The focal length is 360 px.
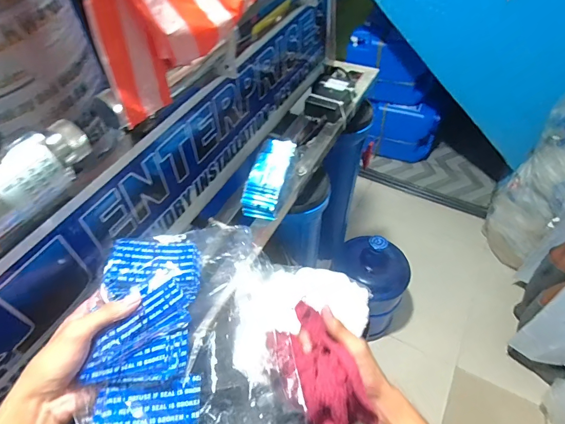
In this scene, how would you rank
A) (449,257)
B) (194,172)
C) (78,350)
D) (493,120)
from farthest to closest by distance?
(449,257) → (493,120) → (194,172) → (78,350)

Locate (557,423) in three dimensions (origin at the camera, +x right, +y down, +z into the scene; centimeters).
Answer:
(81.1, 62.8, 112.6)

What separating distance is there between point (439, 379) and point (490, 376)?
182 millimetres

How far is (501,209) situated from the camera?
143.6 centimetres

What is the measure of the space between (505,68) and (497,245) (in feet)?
2.33

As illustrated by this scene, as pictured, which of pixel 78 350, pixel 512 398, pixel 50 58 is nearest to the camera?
pixel 78 350

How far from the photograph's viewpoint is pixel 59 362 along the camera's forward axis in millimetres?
296

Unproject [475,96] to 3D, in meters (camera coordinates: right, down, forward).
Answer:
(0.755, -0.456, 1.472)

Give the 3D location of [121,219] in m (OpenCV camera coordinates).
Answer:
(-0.188, 0.009, 0.409)

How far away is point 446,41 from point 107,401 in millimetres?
1580

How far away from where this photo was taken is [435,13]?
1354 millimetres

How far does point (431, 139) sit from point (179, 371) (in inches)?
74.71

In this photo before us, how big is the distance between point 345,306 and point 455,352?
1206 millimetres

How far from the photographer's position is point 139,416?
29.4cm

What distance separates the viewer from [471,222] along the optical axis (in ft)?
5.64

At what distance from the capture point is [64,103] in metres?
0.39

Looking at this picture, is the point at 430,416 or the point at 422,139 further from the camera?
the point at 422,139

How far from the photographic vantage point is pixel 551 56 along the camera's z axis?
1229 millimetres

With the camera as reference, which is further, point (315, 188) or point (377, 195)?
point (377, 195)

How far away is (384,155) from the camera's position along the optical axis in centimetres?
208.5

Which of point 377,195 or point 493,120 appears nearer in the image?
point 493,120

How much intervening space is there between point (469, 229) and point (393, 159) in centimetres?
58.0

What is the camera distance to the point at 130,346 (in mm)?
311
